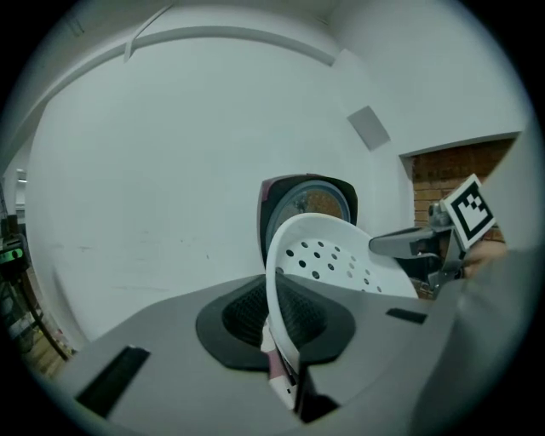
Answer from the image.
From where the camera stands, is the surface at x=210, y=280 or the surface at x=352, y=196 closer? Reply in plain English. -> Should be the surface at x=352, y=196.
Length of the straight line joining the surface at x=160, y=186 and the surface at x=168, y=263? Give it in millimeters. Roughly is fine. Reply in plain English. -> About 244 mm apart.
Camera-to-surface at x=160, y=186 range? Give it in millimeters. Roughly is fine. Reply in plain English. -> It's roughly 321 mm from the lens.
Looking at this photo, what's the depth of the surface at x=168, y=263? Give it in millimeters. Roughly is fine. Reply in plain English. -> Roughly 335 mm.
Distance, the surface at x=177, y=212 to the surface at x=210, y=280? Give it in millimeters. Roughly is fine. Reply in plain English. -> It comes to 245 mm.
Quick one: the surface at x=232, y=110 or the surface at x=383, y=208, which is farther out from the camera? Reply in plain English. -> The surface at x=383, y=208 is further away.
